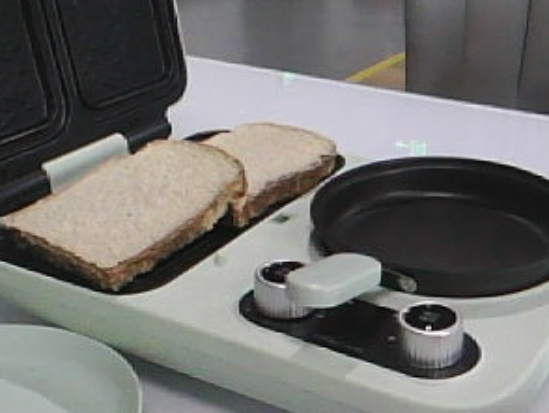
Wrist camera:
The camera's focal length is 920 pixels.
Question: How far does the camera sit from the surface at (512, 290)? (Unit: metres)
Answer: 0.489 m

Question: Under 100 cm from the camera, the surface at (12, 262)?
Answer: Yes

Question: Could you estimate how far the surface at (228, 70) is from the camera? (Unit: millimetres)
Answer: 1109 mm

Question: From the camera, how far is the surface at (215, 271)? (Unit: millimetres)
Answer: 527 mm

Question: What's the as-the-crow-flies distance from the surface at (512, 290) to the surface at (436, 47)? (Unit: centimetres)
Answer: 133.7 cm

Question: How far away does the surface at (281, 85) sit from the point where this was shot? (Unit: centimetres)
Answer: 105.3 cm

